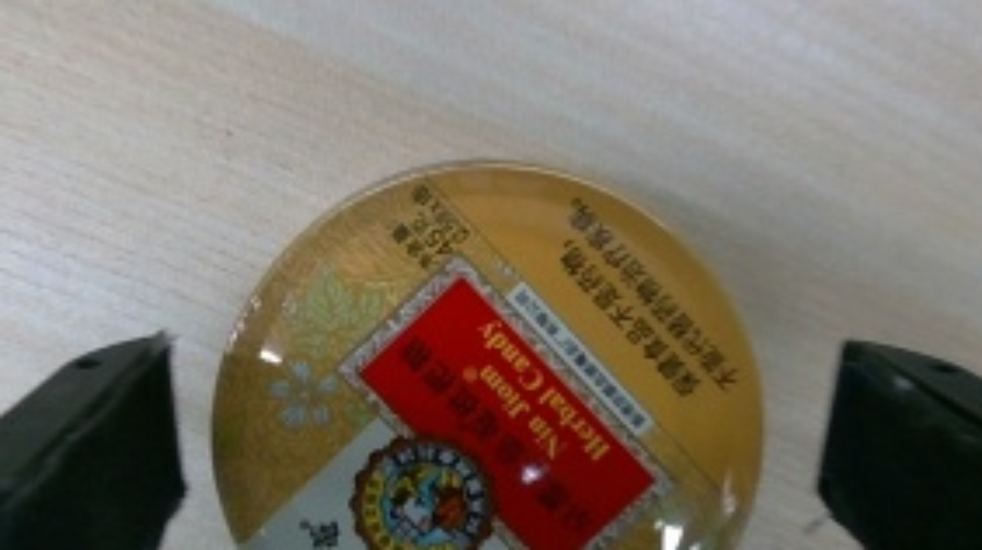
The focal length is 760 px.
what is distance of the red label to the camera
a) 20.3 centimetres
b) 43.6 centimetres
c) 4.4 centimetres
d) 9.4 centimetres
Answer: d)
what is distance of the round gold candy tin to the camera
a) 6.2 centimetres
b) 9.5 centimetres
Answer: b)
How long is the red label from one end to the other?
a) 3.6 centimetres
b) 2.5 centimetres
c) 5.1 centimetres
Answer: a)
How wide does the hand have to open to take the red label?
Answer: 1.5 centimetres.
